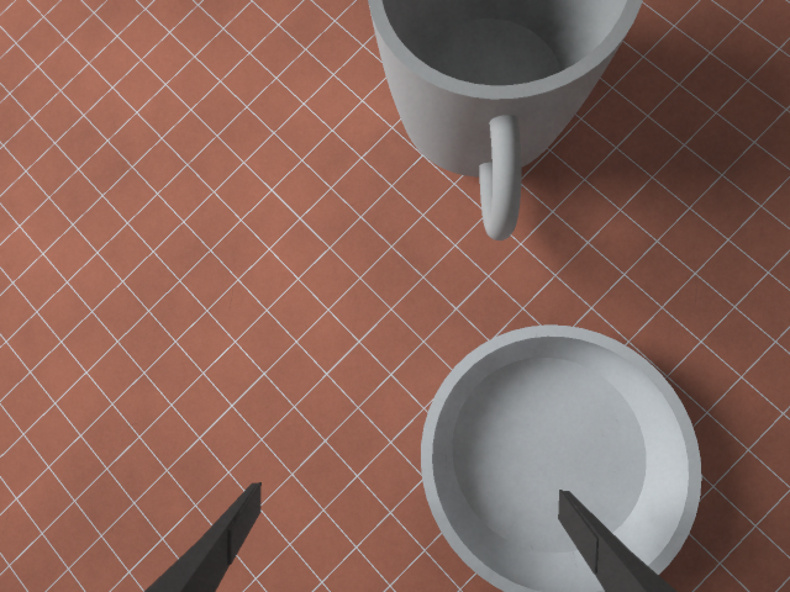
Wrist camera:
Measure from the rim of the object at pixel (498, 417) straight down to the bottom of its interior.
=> ~1.7 centimetres.
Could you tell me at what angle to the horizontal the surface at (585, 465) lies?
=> ~0 deg.
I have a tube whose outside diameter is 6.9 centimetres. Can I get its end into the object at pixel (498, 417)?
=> Yes.
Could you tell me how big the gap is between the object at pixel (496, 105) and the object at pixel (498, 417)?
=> ~3.9 centimetres.
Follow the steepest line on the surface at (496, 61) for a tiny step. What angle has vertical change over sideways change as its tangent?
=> ~0 deg.
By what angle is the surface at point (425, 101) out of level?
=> ~89 deg.
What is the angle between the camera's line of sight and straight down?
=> ~10 deg.
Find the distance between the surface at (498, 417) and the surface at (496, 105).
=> ~13.0 centimetres.
